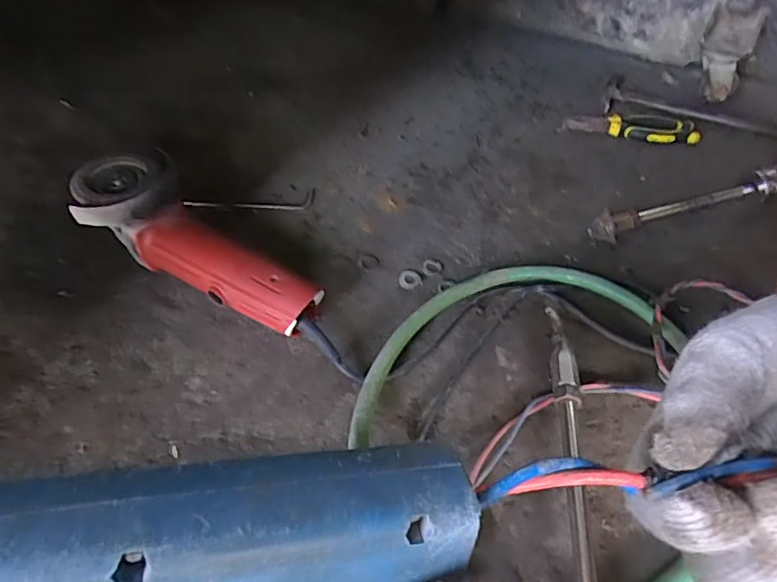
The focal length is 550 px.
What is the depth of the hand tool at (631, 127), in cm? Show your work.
Opposite edges: (561, 125), (702, 133)
Actual size parallel to the image plane ≈ 21.6 cm
Size in the image = √((702 - 561)² + (133 - 125)²) = 141 px
Depth = focal length · actual size / size in the image = 550 · 21.6 / 141 = 84.3 cm
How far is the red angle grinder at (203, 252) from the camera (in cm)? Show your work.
Opposite edges: (80, 166), (305, 314)
Actual size parallel to the image plane ≈ 27.6 cm
Size in the image = √((305 - 80)² + (314 - 166)²) = 269 px
Depth = focal length · actual size / size in the image = 550 · 27.6 / 269 = 56.4 cm
